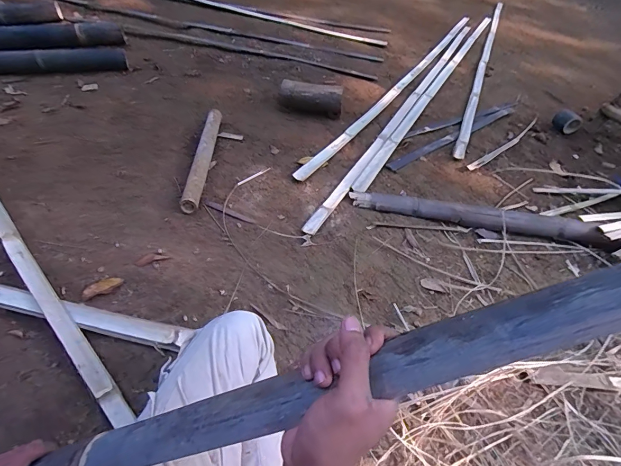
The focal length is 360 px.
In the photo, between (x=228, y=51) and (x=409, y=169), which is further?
(x=228, y=51)

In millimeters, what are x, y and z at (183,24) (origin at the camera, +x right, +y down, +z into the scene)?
(-823, -1346, 2314)

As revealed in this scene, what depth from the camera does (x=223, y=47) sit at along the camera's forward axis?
2137mm

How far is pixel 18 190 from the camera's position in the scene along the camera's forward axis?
1.161 metres

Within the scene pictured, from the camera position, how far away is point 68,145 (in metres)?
1.403

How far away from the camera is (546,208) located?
1.332 metres

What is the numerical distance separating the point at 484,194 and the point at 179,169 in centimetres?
115.9

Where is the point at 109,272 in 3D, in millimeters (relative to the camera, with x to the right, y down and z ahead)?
(-550, 108, 978)

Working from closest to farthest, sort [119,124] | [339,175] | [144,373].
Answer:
[144,373] → [339,175] → [119,124]

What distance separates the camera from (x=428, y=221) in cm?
123.0

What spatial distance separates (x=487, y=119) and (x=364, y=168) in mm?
830

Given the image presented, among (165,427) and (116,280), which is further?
(116,280)

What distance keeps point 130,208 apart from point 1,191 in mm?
422

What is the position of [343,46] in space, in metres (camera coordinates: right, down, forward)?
(0.211, -1.207, 2.317)

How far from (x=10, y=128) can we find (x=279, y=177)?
1111 millimetres

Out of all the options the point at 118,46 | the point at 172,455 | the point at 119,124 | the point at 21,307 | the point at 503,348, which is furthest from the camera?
the point at 118,46

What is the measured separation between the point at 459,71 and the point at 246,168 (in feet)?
5.193

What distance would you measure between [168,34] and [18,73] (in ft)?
2.865

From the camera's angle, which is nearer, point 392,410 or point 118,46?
point 392,410

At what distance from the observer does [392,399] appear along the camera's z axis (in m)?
0.261

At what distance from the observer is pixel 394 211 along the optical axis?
124.6 centimetres

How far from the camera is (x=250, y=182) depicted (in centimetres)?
129.6

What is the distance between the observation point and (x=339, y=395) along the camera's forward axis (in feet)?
0.781
